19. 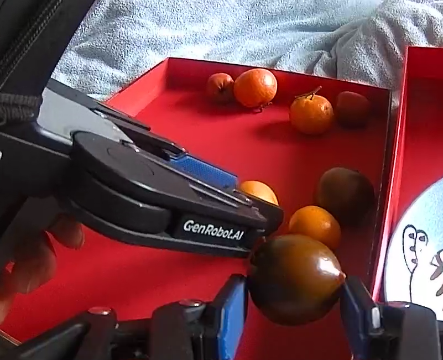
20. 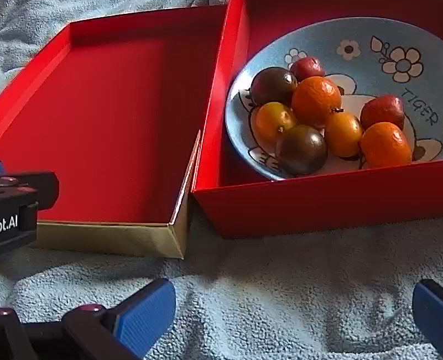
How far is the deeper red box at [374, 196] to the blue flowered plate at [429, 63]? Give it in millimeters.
163 mm
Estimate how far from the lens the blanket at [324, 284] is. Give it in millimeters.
249 mm
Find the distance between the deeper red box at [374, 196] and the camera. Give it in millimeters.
240 mm
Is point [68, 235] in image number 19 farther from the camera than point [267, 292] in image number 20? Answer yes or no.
no
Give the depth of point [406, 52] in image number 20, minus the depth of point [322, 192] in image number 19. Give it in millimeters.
77 mm
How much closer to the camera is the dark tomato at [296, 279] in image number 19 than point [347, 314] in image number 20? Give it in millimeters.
90 mm
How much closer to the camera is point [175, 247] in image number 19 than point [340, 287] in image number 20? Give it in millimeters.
106 mm
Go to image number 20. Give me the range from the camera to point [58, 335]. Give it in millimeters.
82 mm
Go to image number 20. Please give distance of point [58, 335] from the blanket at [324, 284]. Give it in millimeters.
198 mm
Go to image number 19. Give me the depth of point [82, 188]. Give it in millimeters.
121 mm
